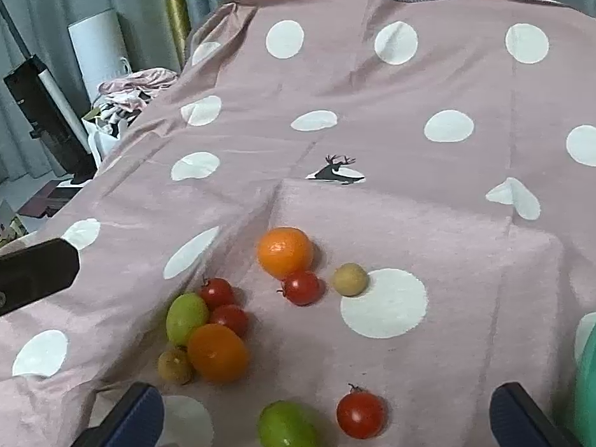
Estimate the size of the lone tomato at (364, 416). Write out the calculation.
Physical span ≈ 3.3 cm
Opposite edges: (337, 403), (386, 427)
Span in pixels = √((386 − 337)² + (427 − 403)²) = 55 px
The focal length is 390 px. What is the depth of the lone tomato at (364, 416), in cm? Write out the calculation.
Depth = focal length × physical span / span in pixels = 390 × 3.3 / 55 = 23.4 cm
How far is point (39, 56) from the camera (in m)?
1.066
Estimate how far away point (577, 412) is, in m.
0.147
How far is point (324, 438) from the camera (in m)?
0.234
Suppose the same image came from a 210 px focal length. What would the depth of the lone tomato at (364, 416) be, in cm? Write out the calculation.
Depth = focal length × physical span / span in pixels = 210 × 3.3 / 55 = 12.6 cm
